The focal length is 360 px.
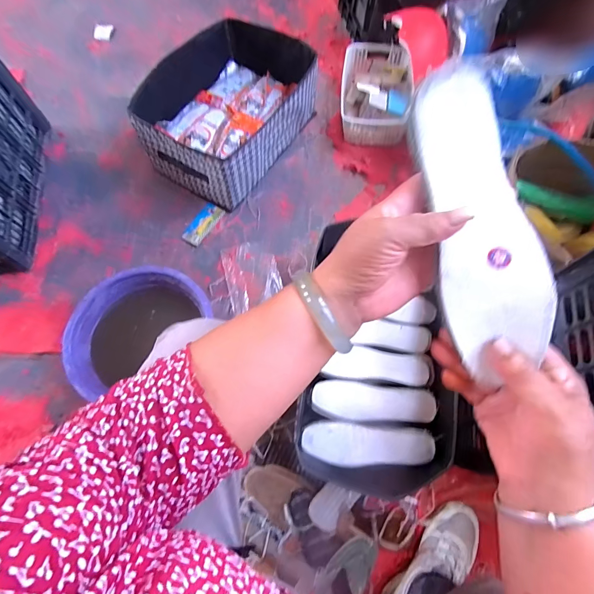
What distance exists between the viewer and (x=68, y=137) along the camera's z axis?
1.033 metres

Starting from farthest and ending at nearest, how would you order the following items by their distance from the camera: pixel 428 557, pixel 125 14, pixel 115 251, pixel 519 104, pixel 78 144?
pixel 125 14 → pixel 78 144 → pixel 115 251 → pixel 519 104 → pixel 428 557

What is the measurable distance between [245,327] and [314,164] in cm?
85.2

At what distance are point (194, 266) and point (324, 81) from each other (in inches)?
28.78

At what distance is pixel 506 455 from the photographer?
0.263 m

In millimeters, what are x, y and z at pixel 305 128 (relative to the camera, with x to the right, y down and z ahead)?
(24, -498, 1059)

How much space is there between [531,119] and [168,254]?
90.1 cm

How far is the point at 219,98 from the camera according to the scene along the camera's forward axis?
1.016 meters

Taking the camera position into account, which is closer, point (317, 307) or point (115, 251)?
point (317, 307)

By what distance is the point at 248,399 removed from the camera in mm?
258

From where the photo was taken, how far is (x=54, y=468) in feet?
0.699

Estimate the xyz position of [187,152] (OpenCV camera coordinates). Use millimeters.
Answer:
(-252, -331, 824)

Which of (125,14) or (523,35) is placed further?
(125,14)

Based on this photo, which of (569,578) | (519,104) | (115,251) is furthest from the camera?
(115,251)

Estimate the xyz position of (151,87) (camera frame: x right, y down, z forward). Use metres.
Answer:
(-0.358, -0.513, 0.882)

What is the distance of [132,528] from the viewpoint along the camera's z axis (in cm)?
22.7

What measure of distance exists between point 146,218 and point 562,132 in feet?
3.307

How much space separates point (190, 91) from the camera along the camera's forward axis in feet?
3.283

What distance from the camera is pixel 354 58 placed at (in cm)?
106.4

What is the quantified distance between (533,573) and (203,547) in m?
0.222

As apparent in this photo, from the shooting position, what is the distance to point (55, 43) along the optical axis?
118.2 centimetres

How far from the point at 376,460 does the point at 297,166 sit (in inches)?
30.32
